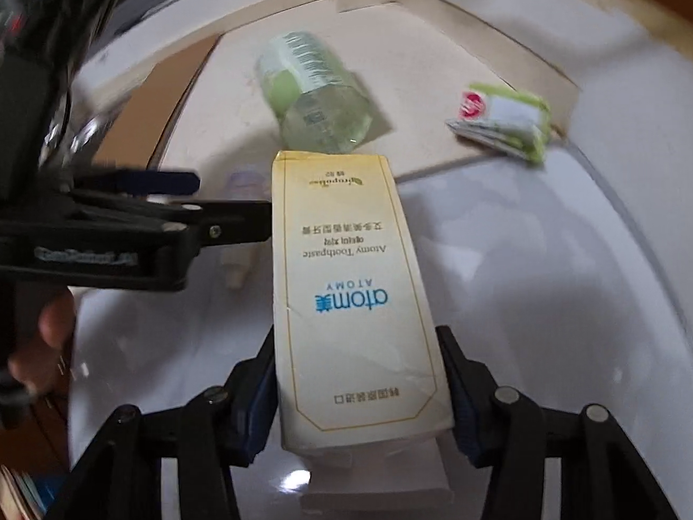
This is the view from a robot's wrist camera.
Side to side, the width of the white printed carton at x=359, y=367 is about 4.8cm.
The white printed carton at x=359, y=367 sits 8.9cm from the camera.
